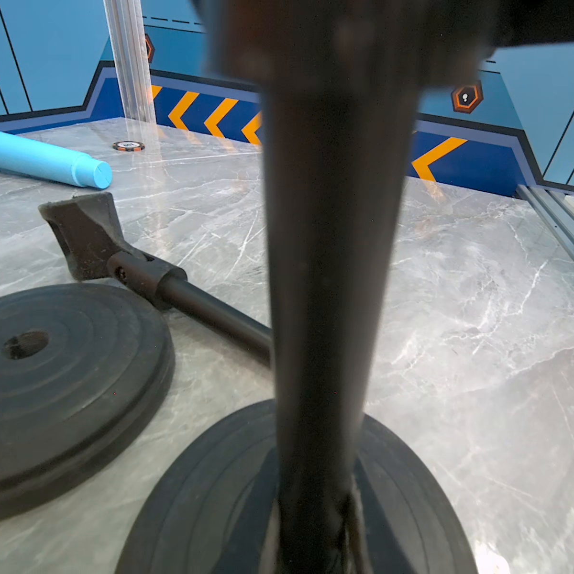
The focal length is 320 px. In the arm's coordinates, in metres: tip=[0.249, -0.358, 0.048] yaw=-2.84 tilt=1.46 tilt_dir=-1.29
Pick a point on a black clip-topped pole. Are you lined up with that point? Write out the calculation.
Black clip-topped pole: pixel (161, 288)
Where the gripper would land if lowered vertically: (301, 528)
Gap right in the image ~ -0.084 m
Gap up in the image ~ 0.098 m
Image right, in the arm's axes = (cos(yaw), sin(yaw)) = (cos(-2.84), sin(-2.84)) = (-0.955, -0.297)
Image up, in the arm's axes = (-sin(yaw), cos(yaw)) = (0.297, -0.955)
Move = gap right * image right + gap up * image up = -0.084 * (-0.955, -0.297) + 0.098 * (0.297, -0.955) = (0.109, -0.069) m
New position = tip + move = (0.249, -0.358) + (0.109, -0.069) = (0.358, -0.427) m
Length of the move = sqrt(0.109**2 + (-0.069)**2) = 0.129 m
Lined up (within 0.02 m)? 0.129 >= 0.02, so no
